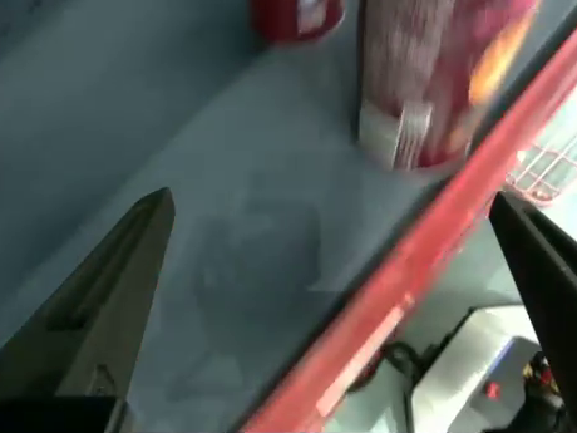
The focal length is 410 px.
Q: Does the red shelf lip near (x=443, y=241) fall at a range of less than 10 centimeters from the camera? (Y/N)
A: N
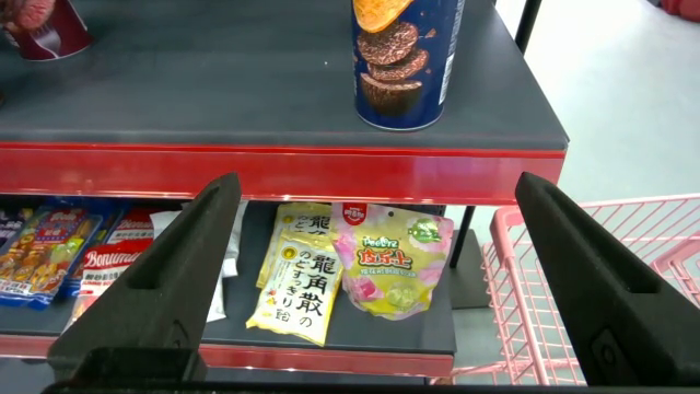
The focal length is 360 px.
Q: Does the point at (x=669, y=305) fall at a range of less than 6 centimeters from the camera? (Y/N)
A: N
